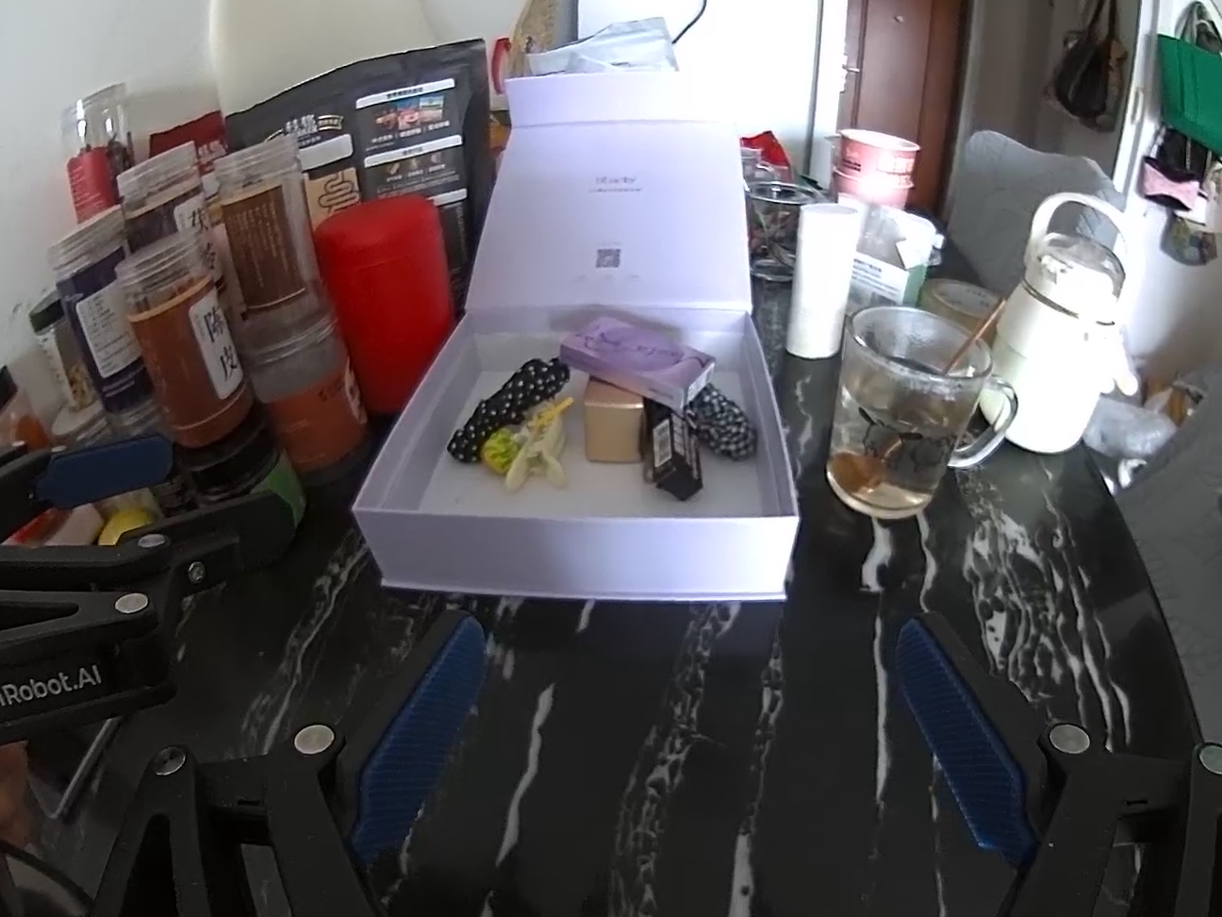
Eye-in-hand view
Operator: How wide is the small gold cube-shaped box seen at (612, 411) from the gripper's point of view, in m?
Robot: Around 0.036 m across.
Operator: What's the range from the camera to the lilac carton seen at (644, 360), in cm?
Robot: The lilac carton seen at (644, 360) sits about 35.4 cm away.
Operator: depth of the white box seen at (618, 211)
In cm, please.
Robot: I'd estimate 45.2 cm.
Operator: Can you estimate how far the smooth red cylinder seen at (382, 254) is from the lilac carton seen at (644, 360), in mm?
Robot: Close to 195 mm.
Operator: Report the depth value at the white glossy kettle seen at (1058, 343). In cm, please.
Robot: The white glossy kettle seen at (1058, 343) sits about 34.2 cm away.
